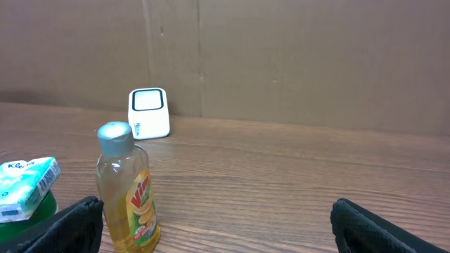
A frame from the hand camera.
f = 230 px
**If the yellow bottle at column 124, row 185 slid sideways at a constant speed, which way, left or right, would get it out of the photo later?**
Right.

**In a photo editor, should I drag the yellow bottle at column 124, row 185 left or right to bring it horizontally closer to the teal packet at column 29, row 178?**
Left.

